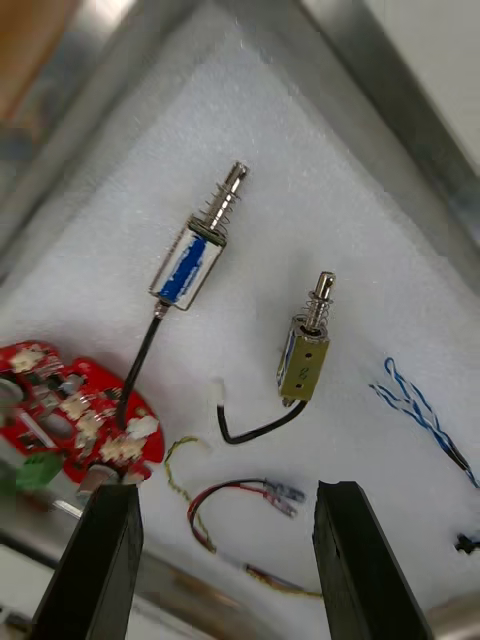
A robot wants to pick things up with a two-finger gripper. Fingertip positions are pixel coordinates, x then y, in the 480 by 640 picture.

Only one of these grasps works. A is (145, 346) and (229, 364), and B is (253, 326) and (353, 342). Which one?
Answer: B

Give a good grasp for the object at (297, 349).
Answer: [[262, 319], [348, 337]]

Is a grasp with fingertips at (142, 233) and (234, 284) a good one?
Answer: Yes

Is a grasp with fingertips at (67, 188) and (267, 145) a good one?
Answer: No

